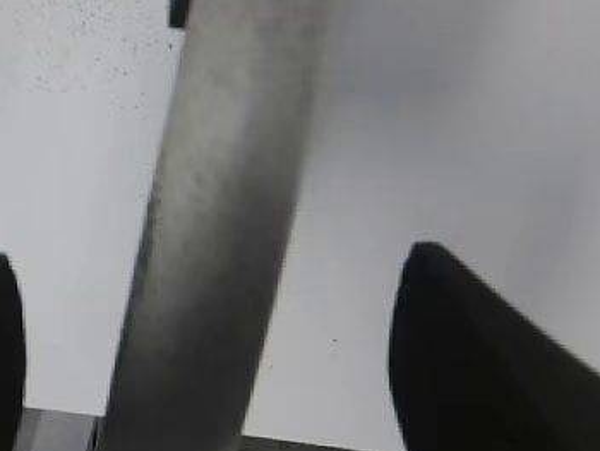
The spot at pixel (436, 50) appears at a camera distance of 247 mm.
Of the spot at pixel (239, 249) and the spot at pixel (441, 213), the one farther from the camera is the spot at pixel (441, 213).
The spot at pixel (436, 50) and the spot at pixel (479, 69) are 15 mm apart.
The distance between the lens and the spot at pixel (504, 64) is 252 mm.
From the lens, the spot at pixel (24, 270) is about 270 mm away.
